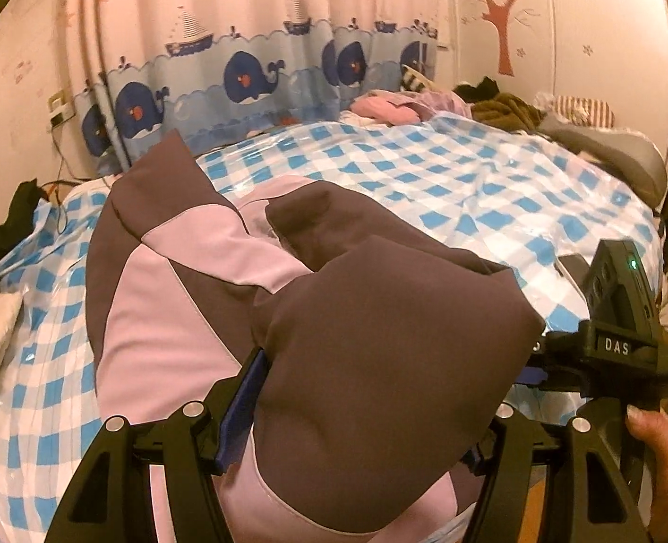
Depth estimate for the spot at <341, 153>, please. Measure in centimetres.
82.9 centimetres.
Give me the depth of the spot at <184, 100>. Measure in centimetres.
84.6 centimetres.
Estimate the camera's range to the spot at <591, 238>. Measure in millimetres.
399 millimetres.
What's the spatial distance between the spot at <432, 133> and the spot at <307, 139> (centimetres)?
43.3 centimetres.
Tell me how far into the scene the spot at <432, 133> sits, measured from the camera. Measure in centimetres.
90.2 centimetres.
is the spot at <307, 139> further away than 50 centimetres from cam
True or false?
True.
